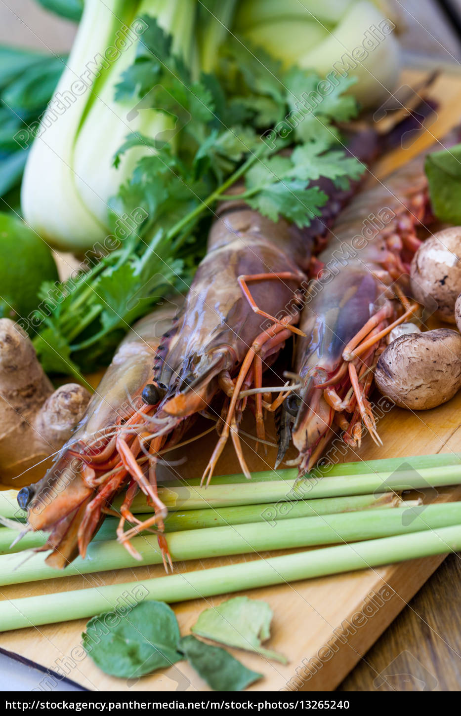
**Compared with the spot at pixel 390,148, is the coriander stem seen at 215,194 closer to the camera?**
yes

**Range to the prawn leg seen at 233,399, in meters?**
The camera is 0.312 meters from the prawn leg seen at 233,399.

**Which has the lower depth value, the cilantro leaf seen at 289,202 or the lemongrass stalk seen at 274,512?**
It's the lemongrass stalk.

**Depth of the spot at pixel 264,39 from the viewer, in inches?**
Maybe 18.8 inches.

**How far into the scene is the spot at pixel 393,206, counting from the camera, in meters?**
0.414 meters.

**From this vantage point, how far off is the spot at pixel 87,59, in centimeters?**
Approximately 44.6 centimeters.

